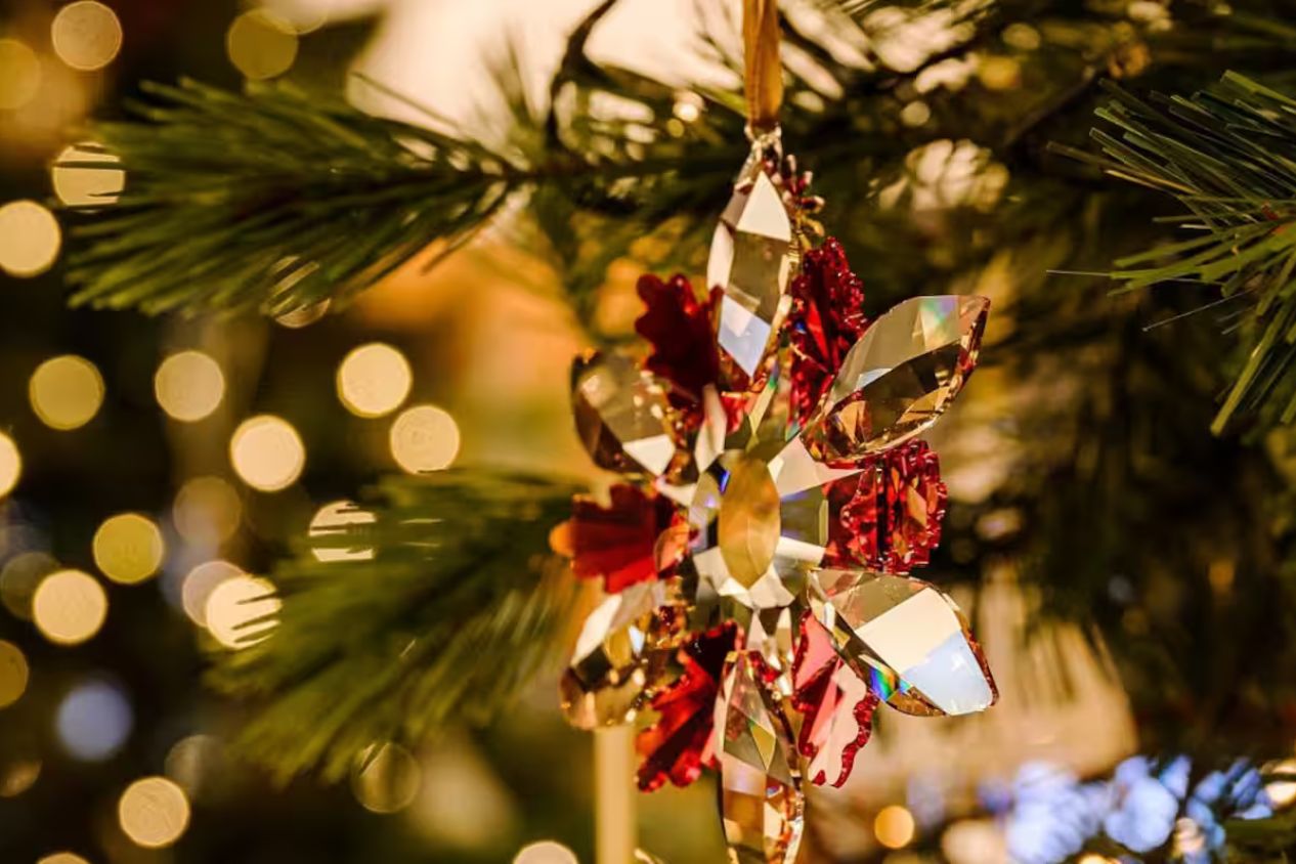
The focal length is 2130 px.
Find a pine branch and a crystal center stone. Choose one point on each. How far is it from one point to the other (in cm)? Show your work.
Pine branch: pixel (276, 202), depth: about 24.8 cm
Crystal center stone: pixel (759, 523), depth: about 22.9 cm
Difference in the image plane: about 6.7 cm
Depth difference = 24.8 - 22.9 = 1.9 cm
Straight-line distance = sqrt(difference in the image plane^2 + depth difference^2) = sqrt(6.7^2 + 1.9^2) = 7.0 cm
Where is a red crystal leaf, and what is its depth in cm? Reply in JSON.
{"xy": [822, 322], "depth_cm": 22.7}
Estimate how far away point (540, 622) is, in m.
0.271
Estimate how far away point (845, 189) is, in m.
0.261
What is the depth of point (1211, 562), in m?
0.327
